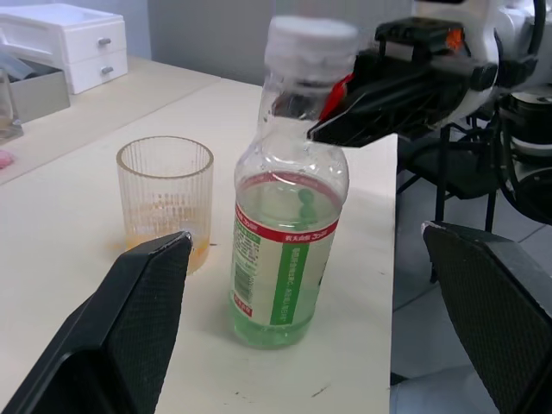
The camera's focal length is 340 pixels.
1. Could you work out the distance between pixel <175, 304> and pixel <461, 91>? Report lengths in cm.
16.8 cm
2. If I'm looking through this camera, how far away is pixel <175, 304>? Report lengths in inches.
3.3 in
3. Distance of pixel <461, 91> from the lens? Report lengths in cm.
17.0 cm
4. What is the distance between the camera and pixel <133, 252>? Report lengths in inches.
3.1 in
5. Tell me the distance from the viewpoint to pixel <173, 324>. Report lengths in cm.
8.2 cm
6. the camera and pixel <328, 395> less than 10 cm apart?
no
